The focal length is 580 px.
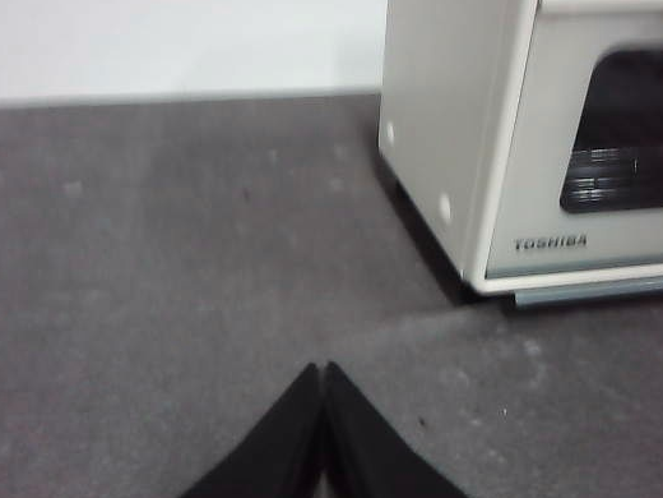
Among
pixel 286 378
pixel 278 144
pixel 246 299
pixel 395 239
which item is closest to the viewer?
pixel 286 378

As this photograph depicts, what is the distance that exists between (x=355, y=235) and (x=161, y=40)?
1.298 feet

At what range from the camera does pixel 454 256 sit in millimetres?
329

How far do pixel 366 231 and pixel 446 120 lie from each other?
4.84 inches

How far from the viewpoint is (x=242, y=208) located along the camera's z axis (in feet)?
1.48

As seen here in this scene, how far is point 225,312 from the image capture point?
342mm

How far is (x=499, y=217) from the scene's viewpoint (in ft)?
0.96

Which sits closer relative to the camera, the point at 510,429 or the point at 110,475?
the point at 110,475

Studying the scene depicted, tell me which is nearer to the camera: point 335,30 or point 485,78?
point 485,78

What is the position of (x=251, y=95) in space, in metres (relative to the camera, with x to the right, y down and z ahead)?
(-0.096, -0.186, 0.695)

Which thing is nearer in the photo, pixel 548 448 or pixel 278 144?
pixel 548 448

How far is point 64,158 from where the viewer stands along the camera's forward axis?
1.728 feet

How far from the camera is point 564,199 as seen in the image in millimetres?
295

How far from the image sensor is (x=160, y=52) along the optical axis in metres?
0.67

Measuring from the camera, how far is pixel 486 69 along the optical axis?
270 mm

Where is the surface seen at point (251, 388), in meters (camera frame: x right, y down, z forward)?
(-0.040, 0.070, 0.290)

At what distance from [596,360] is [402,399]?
11.0cm

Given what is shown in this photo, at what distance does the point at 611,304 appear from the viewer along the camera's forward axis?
354mm

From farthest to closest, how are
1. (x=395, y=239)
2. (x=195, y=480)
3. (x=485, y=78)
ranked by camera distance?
(x=395, y=239) > (x=485, y=78) > (x=195, y=480)

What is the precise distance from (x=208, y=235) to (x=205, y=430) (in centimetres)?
17.8

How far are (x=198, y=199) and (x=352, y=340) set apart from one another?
204 mm

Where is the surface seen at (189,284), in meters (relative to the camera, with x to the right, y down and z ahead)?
(-0.090, 0.022, 0.364)

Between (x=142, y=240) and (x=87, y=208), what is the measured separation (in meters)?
0.07
